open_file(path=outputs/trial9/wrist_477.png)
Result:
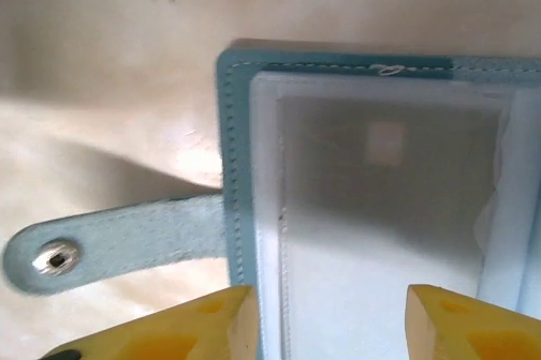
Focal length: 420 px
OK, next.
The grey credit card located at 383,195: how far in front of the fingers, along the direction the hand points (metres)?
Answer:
0.024
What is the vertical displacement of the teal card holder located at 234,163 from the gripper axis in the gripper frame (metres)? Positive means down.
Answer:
-0.018
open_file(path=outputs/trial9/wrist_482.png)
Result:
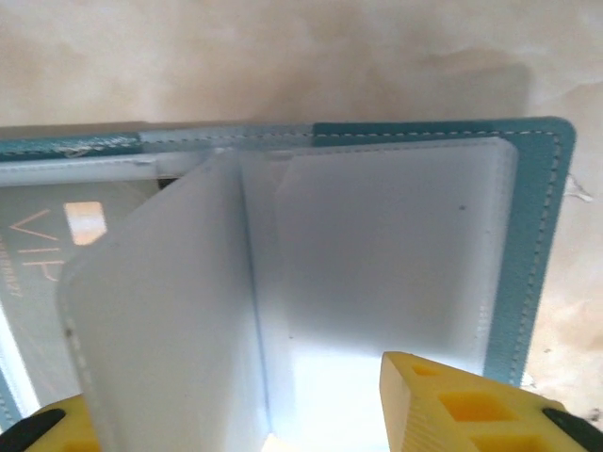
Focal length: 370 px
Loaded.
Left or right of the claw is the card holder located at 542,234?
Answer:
right
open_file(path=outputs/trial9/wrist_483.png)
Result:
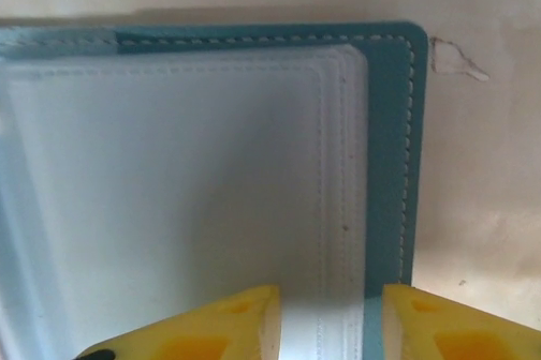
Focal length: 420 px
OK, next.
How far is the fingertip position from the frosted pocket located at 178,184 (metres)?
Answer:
0.042
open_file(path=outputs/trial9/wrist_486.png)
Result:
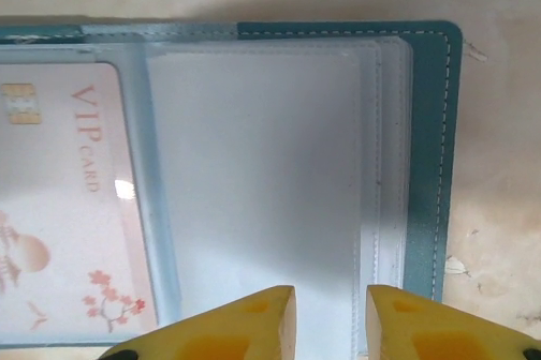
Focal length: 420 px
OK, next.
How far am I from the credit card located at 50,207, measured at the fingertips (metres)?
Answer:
0.088
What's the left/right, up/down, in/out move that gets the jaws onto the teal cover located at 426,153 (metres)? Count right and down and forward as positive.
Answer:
[0.029, -0.015, 0.044]
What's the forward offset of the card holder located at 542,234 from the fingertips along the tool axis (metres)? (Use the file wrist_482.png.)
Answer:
0.022
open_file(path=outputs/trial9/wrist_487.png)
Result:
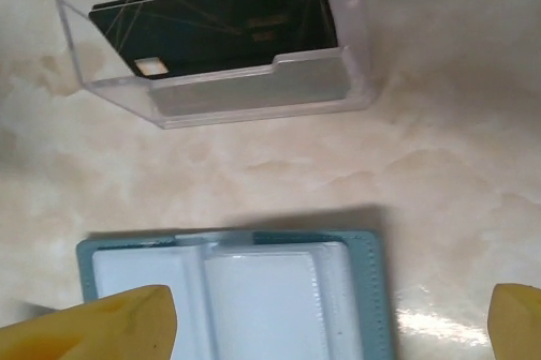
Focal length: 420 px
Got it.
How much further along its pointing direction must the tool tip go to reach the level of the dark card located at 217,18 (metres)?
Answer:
0.082
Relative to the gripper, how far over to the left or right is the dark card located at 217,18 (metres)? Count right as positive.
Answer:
-0.039
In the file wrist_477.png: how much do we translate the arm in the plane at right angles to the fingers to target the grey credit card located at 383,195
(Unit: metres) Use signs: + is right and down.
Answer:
[0.013, -0.013]
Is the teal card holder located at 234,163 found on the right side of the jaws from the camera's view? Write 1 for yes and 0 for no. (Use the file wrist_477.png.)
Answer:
0
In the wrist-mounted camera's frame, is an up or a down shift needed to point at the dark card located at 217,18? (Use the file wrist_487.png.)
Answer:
up
